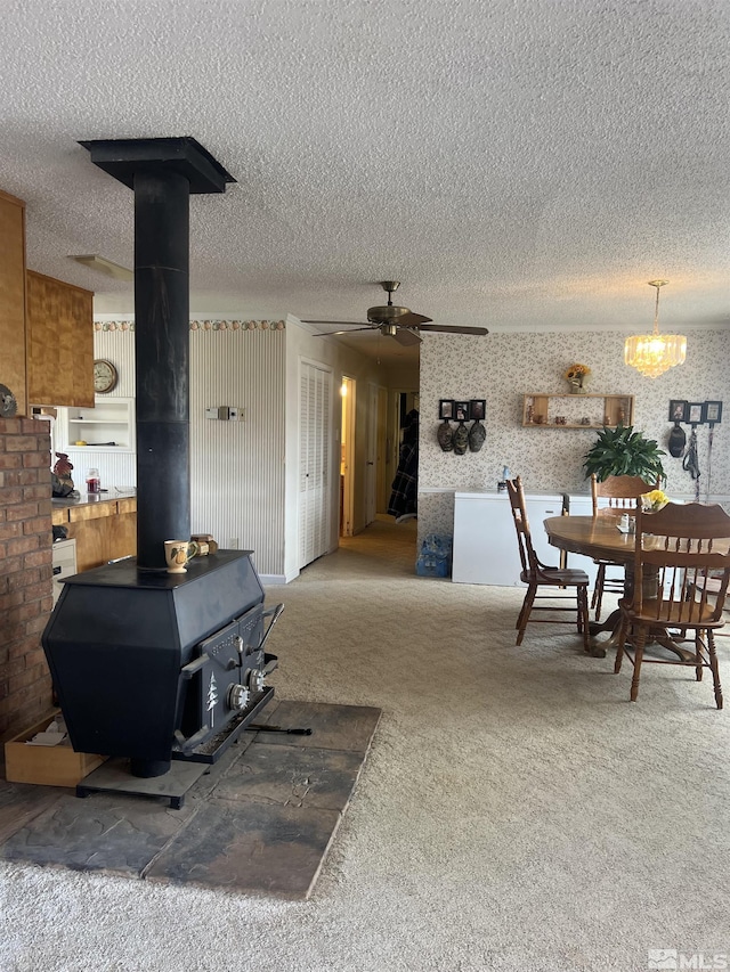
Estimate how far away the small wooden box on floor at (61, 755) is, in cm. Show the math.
Edge pixels: (4, 759), (104, 759)
Physical span ≈ 37.1 cm
Apparent span = 104 − 4 = 100 px
Focal length ≈ 670 px
Depth = focal length × physical span / apparent span = 670 × 37.1 / 100 = 248.6 cm
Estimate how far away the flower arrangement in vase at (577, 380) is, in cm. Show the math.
Edge pixels: (577, 362), (577, 394)
Physical span ≈ 28.7 cm
Apparent span = 394 − 362 = 32 px
Depth = focal length × physical span / apparent span = 670 × 28.7 / 32 = 600.9 cm
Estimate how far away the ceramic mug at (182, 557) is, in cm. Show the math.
Edge pixels: (180, 540), (180, 574)
Physical span ≈ 11.9 cm
Apparent span = 574 − 540 = 34 px
Depth = focal length × physical span / apparent span = 670 × 11.9 / 34 = 234.5 cm
